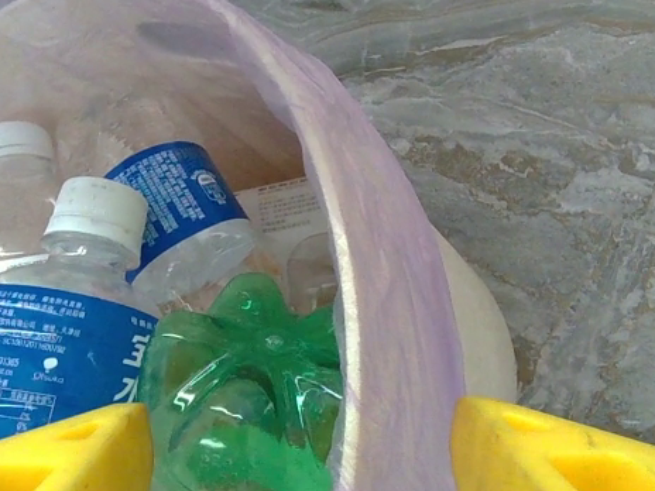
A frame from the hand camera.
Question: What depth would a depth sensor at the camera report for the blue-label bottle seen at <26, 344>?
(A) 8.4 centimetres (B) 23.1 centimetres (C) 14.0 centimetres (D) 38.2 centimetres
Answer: (C) 14.0 centimetres

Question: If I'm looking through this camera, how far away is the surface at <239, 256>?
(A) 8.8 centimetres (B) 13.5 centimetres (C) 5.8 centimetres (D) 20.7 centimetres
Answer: (D) 20.7 centimetres

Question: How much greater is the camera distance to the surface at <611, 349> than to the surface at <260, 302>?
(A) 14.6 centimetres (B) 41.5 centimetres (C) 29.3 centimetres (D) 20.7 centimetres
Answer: (D) 20.7 centimetres

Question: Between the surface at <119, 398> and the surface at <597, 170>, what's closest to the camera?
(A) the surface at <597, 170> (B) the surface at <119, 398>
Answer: (B) the surface at <119, 398>

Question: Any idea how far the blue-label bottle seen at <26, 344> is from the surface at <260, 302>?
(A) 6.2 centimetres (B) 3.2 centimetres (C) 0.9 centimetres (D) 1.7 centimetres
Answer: (A) 6.2 centimetres

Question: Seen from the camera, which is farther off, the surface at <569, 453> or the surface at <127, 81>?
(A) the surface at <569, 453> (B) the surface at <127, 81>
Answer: (B) the surface at <127, 81>

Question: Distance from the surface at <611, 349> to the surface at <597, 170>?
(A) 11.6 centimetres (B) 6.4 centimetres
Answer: (A) 11.6 centimetres

